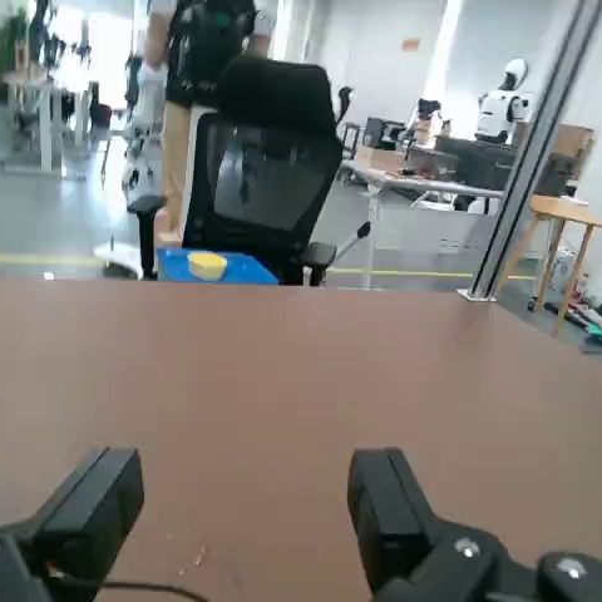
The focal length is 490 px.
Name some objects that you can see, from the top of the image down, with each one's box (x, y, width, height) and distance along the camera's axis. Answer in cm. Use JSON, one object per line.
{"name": "black office chair", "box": [130, 58, 212, 228], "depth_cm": 163.7}
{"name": "white humanoid robot", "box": [475, 59, 54, 85], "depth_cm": 364.8}
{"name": "white desk", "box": [4, 70, 84, 107], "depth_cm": 393.2}
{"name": "black office chair", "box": [336, 87, 18, 40], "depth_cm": 509.6}
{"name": "cardboard box", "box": [514, 123, 80, 56], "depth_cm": 371.0}
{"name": "cardboard box", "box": [356, 145, 48, 27], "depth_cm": 265.7}
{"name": "white desk", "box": [342, 161, 162, 129], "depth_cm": 251.8}
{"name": "blue tray", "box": [157, 248, 121, 38], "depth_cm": 143.2}
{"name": "yellow bowl", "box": [188, 252, 39, 30], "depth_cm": 137.8}

